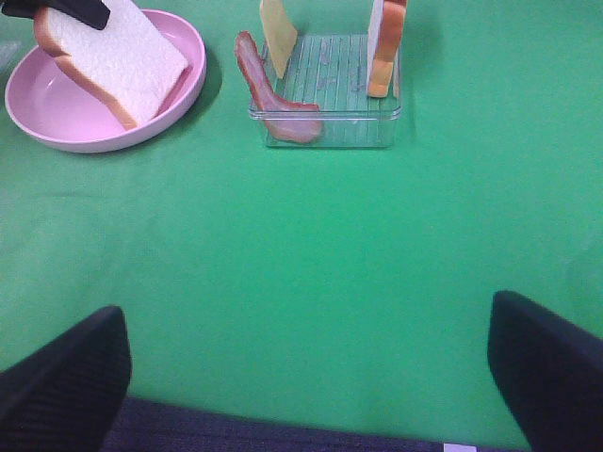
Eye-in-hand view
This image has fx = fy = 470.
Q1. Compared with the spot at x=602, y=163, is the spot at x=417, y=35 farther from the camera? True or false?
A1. True

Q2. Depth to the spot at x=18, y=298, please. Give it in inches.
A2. 14.9 inches

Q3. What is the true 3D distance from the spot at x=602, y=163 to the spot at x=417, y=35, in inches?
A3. 9.2 inches

